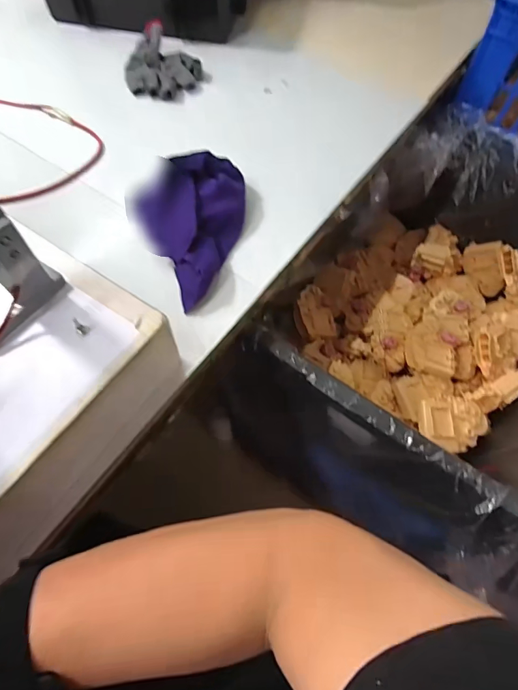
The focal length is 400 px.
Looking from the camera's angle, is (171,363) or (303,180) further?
(303,180)

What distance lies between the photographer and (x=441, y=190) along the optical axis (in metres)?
0.69

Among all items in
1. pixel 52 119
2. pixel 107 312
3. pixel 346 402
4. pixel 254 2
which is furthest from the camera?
pixel 254 2

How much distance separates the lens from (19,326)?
280 mm

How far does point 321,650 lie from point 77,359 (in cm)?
22.2

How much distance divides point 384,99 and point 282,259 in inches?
12.08

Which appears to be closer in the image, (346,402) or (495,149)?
(346,402)

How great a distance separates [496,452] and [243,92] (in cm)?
59.5

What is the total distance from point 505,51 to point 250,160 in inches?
16.45

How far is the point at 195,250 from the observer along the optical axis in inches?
15.34

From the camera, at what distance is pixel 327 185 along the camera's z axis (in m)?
0.47

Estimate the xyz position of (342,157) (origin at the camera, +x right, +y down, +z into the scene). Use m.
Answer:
(0.108, -0.243, 0.517)

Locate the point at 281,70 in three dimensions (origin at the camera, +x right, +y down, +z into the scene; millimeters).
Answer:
(32, -389, 564)

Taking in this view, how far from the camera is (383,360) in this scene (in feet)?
1.99

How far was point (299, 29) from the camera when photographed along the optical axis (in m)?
0.61

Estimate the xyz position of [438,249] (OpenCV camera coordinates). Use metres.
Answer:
(0.308, -0.165, 0.686)

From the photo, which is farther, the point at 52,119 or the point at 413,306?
the point at 413,306

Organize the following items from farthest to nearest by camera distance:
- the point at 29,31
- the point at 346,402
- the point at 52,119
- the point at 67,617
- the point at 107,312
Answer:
the point at 29,31 → the point at 52,119 → the point at 346,402 → the point at 107,312 → the point at 67,617

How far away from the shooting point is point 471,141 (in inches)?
24.60

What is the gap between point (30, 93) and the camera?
0.52m

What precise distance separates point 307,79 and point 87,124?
0.995 feet

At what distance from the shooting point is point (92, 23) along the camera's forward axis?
0.59 meters

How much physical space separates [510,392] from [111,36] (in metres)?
0.76
